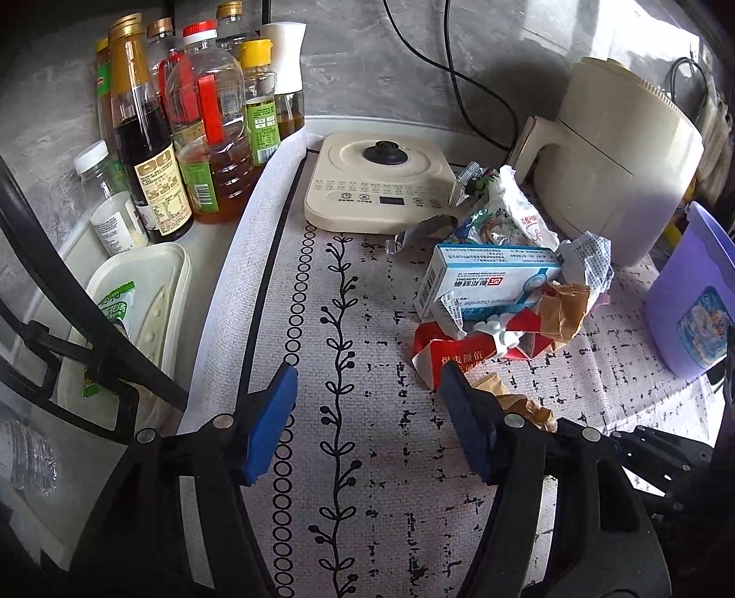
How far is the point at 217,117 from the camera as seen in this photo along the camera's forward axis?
0.190m

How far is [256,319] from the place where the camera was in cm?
20.4

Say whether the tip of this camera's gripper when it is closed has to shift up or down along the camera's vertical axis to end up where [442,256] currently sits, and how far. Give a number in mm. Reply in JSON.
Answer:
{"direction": "up", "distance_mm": 58}

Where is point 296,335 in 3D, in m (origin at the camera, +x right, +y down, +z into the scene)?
(-0.051, 0.029, 0.200)

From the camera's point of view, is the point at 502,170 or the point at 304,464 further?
the point at 502,170

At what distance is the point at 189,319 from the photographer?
0.199 meters

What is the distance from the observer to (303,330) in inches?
8.00

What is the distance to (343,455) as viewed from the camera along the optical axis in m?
0.150

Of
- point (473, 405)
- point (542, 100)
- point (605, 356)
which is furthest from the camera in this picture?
point (542, 100)

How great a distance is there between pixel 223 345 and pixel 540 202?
439 millimetres

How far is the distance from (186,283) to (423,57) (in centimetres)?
39.3

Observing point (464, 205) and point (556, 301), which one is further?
point (464, 205)

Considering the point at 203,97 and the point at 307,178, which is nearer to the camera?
the point at 203,97

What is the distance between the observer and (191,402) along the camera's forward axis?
0.417 ft

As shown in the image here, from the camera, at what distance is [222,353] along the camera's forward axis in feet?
0.580

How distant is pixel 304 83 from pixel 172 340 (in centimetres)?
38.1

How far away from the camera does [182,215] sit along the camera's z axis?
0.246 meters

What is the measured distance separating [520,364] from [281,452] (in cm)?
18.6

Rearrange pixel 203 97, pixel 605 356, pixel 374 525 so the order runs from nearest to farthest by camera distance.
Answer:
pixel 374 525 < pixel 203 97 < pixel 605 356

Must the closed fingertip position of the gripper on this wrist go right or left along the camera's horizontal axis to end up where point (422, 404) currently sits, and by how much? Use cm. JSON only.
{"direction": "right", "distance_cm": 3.7}

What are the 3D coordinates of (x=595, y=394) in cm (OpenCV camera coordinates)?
(20.1, 8.8, 17.6)

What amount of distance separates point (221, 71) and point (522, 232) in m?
0.304

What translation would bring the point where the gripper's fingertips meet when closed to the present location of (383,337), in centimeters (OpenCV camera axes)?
(1.3, -0.4, 7.5)

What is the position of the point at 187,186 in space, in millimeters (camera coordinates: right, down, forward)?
(-189, -114, 239)

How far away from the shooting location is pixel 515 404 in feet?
0.489

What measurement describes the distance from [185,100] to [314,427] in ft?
0.927

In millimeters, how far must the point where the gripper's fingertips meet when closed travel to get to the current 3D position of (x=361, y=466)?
69
